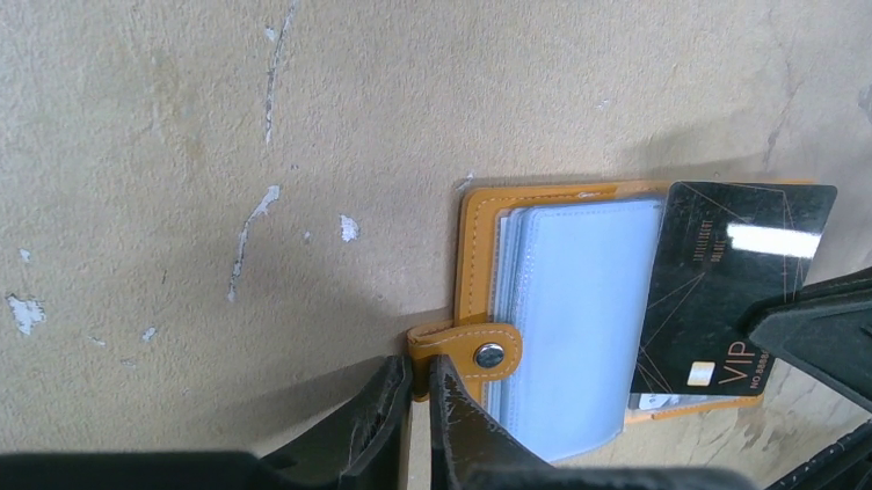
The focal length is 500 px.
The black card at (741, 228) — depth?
It's roughly 0.172 m from the lens.
